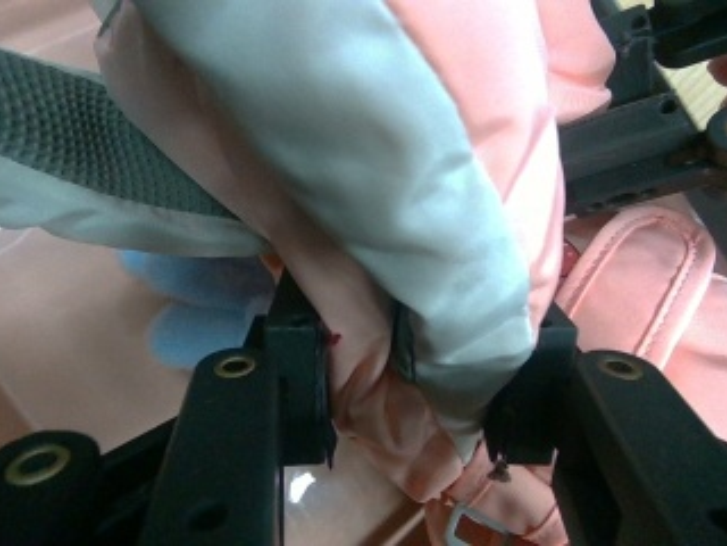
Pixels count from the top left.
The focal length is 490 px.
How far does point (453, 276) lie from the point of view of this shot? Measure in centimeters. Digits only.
6.6
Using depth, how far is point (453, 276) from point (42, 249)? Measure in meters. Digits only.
0.142
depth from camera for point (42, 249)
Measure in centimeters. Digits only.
15.1
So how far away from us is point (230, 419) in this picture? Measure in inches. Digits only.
2.4
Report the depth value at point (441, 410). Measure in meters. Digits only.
0.083
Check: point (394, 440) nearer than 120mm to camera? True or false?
true
